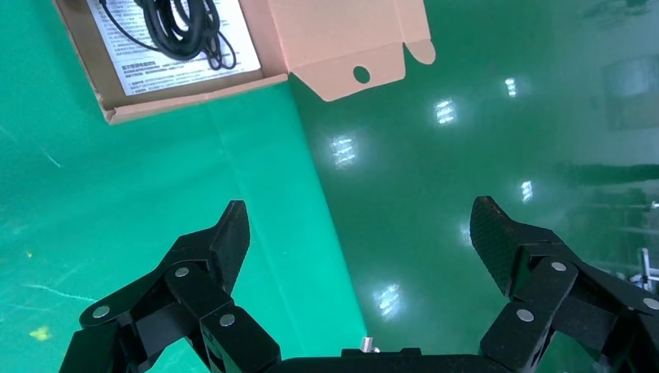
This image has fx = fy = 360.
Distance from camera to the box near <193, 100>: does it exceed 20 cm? Yep.
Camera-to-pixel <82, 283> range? 32.1 cm.
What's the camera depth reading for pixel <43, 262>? 30.5 cm.
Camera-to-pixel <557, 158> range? 82.8 cm.
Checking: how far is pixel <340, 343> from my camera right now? 49.1 cm.
